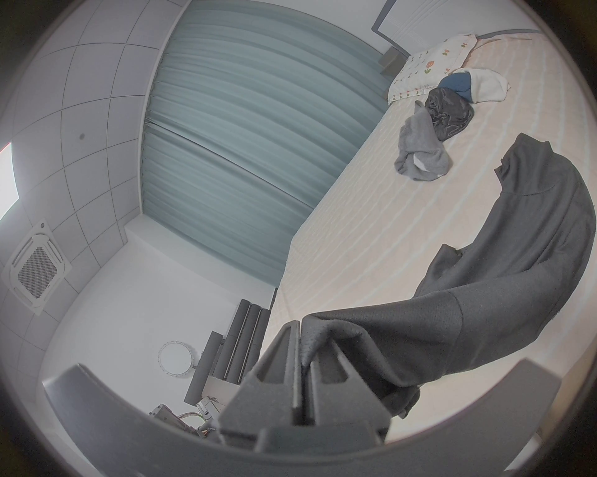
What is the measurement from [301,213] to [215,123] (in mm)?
1373

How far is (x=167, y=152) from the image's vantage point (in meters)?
1.537

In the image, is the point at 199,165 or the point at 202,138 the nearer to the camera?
the point at 202,138

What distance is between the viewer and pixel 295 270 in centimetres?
105.3

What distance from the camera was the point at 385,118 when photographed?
34.02 inches

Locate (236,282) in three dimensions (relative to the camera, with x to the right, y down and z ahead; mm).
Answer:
(-994, 708, 2447)

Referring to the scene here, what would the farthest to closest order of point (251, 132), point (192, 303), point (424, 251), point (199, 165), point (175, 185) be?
point (192, 303), point (175, 185), point (199, 165), point (251, 132), point (424, 251)

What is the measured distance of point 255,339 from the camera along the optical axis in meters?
2.019

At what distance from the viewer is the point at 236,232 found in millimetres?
2132

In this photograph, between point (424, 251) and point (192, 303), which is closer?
point (424, 251)

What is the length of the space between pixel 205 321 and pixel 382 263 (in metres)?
2.679

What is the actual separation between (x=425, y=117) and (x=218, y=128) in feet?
5.811

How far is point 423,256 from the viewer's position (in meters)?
0.291

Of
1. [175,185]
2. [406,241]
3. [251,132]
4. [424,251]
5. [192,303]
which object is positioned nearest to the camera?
[424,251]

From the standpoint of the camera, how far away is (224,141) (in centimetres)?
144.3

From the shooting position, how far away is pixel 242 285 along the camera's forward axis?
2.481 meters

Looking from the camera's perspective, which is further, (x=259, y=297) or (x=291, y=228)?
(x=259, y=297)

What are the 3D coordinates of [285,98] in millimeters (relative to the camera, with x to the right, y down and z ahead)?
(-113, -1258, 1161)

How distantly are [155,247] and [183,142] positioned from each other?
1.658m

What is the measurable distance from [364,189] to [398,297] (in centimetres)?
55.0

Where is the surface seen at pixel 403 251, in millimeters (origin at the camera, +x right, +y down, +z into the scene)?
(259, 32, 353)

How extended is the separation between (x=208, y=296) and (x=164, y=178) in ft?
6.401

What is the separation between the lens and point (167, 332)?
1.706 meters
